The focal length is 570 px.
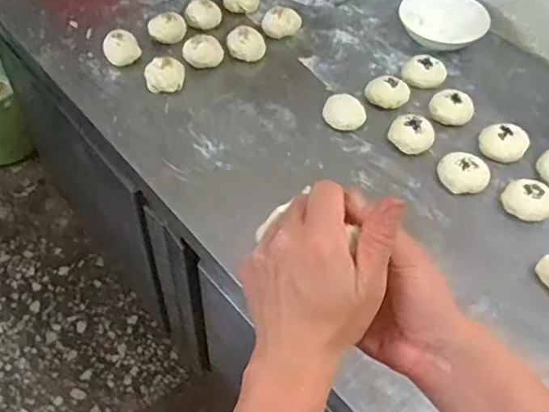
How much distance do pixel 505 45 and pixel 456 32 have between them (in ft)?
0.417

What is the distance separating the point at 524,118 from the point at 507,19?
10.55 inches

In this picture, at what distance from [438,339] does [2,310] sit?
1584mm

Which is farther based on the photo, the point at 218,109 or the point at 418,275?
the point at 218,109

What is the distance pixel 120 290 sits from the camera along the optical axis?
1687 mm

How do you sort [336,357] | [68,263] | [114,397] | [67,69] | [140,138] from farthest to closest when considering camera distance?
[68,263] → [114,397] → [67,69] → [140,138] → [336,357]

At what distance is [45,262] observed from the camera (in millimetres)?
1733

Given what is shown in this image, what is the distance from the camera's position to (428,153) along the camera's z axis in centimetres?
94.5

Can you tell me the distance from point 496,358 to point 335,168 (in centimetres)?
59.4

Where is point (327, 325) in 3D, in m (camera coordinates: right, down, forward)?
(0.032, 0.071, 0.340)

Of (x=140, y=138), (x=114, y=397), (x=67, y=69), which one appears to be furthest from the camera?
(x=114, y=397)

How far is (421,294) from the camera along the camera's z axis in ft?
1.182

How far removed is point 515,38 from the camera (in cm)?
117.2

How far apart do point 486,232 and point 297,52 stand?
0.526 metres

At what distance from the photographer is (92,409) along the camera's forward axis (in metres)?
1.457

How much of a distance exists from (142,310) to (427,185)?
1.034 meters

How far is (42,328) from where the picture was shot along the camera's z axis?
1.623 m

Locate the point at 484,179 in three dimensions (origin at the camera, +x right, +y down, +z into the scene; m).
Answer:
(0.328, -0.041, 0.893)

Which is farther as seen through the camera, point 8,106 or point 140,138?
point 8,106

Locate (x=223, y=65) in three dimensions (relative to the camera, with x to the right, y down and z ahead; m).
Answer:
(-0.097, -0.267, 1.087)

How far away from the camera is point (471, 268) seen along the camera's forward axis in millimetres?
804

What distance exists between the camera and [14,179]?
1.992 meters

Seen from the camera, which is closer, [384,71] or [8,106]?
[384,71]
